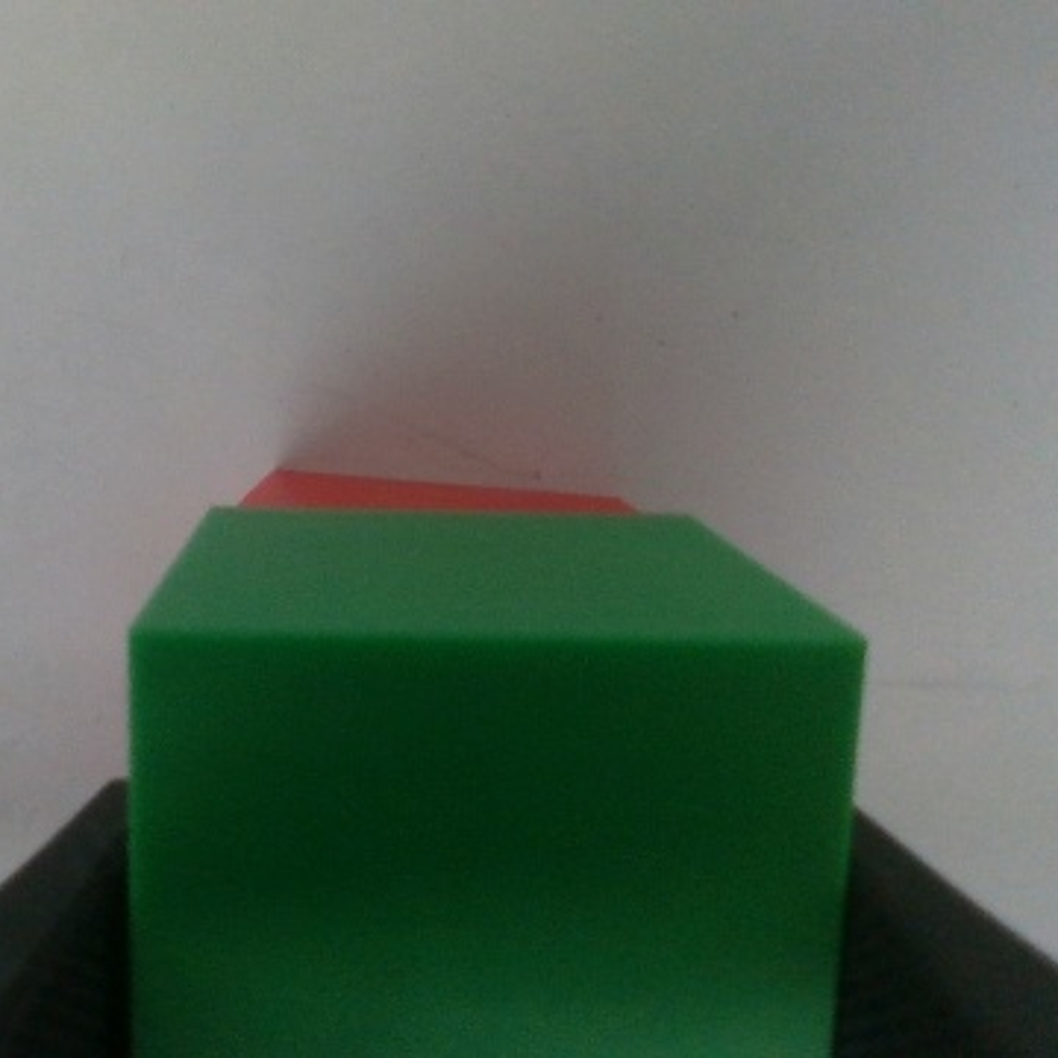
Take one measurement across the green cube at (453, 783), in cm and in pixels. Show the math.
Real size ≈ 5.2 cm
Endpoints: (130, 783), (850, 783)
Size in pixels = 850 - 130 = 720 px
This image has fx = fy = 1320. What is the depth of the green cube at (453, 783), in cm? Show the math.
Distance from the camera = focal length · real size / size in pixels = 1320 · 5.2 / 720 = 9.5 cm
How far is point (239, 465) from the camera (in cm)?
18.0
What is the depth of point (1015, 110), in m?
0.176
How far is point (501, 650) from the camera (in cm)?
9.3
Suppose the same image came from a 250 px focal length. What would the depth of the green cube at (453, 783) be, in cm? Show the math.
Distance from the camera = focal length · real size / size in pixels = 250 · 5.2 / 720 = 1.8 cm
